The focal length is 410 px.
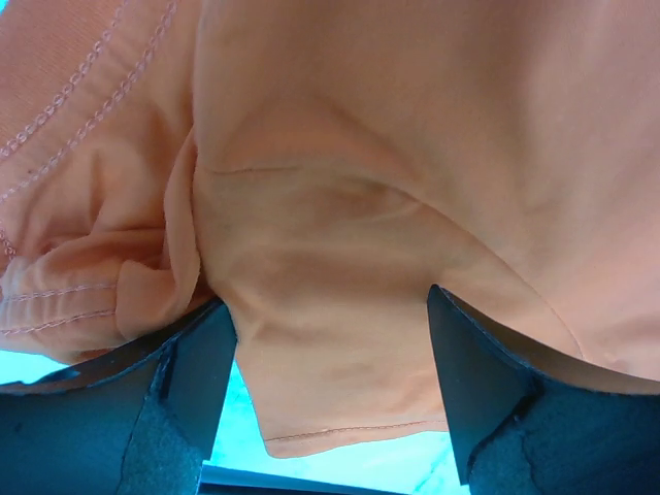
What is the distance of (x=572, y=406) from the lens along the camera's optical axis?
0.059m

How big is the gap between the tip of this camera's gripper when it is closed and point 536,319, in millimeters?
89

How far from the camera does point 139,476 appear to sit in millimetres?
76

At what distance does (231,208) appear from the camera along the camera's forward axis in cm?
11.8

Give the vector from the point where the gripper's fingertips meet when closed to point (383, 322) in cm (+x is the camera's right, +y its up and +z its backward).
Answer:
(2.0, -0.9, -0.6)

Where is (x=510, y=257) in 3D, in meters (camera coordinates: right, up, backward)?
(0.064, -0.003, -0.147)

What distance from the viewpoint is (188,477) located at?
9.8 centimetres

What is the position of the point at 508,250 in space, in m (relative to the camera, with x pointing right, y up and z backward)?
(0.062, 0.000, -0.145)

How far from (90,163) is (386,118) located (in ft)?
0.268

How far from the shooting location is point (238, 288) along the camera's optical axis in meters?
0.134

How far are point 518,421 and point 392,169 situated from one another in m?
0.072

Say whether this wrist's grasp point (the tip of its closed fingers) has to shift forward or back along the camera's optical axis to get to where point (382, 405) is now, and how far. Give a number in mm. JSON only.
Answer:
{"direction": "forward", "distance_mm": 50}

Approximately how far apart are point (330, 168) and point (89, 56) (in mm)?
64

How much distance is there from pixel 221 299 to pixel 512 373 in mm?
90

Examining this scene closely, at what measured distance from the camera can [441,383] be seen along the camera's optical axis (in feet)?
0.432

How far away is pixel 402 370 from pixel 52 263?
13.8 centimetres

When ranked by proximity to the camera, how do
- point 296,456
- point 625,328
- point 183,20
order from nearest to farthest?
point 183,20 → point 625,328 → point 296,456

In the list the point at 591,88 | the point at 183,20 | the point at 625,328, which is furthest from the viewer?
the point at 625,328

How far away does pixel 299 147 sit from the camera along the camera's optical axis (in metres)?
0.110

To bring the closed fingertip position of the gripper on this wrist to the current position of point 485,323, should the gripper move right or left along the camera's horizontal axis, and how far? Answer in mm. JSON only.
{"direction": "right", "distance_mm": 41}

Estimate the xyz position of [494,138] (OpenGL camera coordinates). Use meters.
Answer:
(0.048, 0.033, -0.121)

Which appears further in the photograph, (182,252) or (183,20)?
(182,252)

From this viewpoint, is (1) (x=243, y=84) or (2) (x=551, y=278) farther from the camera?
(2) (x=551, y=278)

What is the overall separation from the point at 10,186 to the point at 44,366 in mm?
86

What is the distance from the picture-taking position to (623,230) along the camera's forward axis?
148mm

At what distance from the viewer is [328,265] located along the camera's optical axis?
5.39 inches
